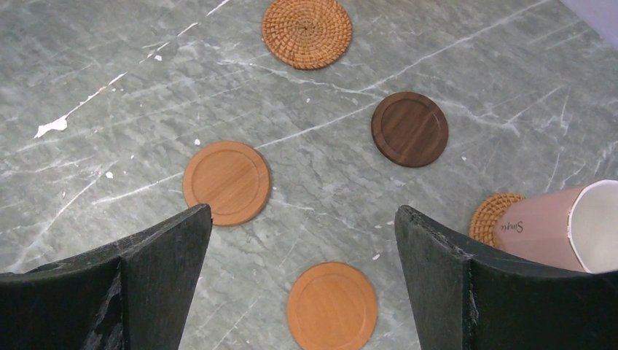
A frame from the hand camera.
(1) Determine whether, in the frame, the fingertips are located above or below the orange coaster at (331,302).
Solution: The fingertips appear above the orange coaster at (331,302) in the frame.
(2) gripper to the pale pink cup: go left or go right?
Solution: For the pale pink cup, it's right.
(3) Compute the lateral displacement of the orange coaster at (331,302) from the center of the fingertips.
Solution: 2.2 cm right, roughly.
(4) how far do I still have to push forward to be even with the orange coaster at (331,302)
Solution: Still 2.3 cm.
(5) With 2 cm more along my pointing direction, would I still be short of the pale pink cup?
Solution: yes
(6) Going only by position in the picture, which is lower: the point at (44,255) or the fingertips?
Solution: In the picture, the point at (44,255) appears lower than the fingertips.
